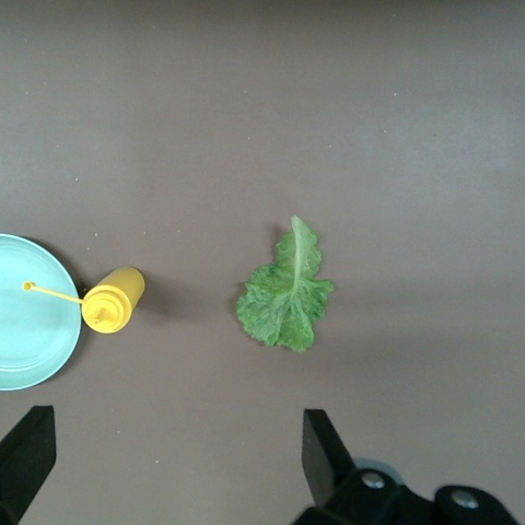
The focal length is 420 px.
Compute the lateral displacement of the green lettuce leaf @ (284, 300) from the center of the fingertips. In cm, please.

About 10.7 cm to the right, I think.

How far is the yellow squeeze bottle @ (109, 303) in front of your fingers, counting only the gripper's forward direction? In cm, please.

23.1 cm or so.

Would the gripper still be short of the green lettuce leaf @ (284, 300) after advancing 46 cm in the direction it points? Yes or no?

no

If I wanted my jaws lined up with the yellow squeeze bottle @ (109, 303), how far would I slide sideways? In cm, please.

Maybe 8.1 cm to the left.

